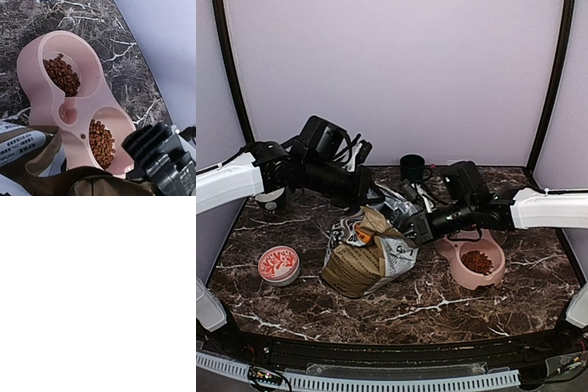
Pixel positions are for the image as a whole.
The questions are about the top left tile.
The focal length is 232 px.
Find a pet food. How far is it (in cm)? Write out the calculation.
Position in the image: (62, 73)
Edge pixels: (50, 59), (77, 92)
Size in the image = √((77 − 50)² + (92 − 59)²) = 43 px
Physical size ≈ 7.8 cm
Depth = focal length × physical size / size in the image = 232 × 7.8 / 43 = 42.1 cm
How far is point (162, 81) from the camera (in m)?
0.685
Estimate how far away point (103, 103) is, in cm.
40.5
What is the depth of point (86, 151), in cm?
35.9
